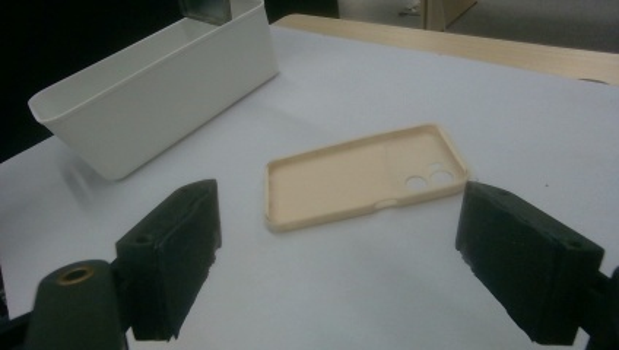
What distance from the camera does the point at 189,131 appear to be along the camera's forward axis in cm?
38.4

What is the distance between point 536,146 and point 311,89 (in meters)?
0.25

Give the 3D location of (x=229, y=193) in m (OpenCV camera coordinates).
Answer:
(-0.076, 0.018, 0.306)

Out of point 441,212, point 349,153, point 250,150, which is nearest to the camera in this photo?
point 441,212

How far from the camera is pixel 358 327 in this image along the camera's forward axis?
19.9 centimetres

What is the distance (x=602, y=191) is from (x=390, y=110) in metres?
0.19

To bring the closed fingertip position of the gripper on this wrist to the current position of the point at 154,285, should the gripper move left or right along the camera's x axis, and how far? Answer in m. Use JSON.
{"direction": "left", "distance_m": 0.040}

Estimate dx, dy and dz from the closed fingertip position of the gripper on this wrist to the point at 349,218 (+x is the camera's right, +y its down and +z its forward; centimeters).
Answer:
(2.4, 2.8, 14.3)

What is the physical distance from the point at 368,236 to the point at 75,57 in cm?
67.8

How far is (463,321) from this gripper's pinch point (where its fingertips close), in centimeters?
13.8

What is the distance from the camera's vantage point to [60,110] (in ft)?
1.17

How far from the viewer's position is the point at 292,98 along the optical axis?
39.6cm

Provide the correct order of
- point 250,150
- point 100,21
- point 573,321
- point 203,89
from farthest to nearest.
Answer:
1. point 100,21
2. point 203,89
3. point 250,150
4. point 573,321

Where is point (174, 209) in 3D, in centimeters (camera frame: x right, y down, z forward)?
(-3.3, 0.8, 7.7)

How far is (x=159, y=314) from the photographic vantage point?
66 millimetres

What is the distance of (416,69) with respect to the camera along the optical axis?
383mm

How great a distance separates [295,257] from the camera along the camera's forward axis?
24.2 cm

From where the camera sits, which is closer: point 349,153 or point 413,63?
point 349,153

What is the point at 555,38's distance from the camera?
1.56m

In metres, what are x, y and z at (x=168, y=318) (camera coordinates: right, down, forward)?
(-0.030, 0.031, 0.067)

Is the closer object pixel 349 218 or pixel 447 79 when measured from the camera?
pixel 349 218

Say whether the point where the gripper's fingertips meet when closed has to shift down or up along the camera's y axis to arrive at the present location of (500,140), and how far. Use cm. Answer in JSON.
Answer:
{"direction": "up", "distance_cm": 3.7}

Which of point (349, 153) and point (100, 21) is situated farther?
point (100, 21)

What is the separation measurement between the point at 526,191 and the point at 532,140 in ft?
0.20

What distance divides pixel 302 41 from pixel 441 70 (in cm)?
23.2

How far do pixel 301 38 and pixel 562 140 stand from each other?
0.39m

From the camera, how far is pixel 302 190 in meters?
0.29
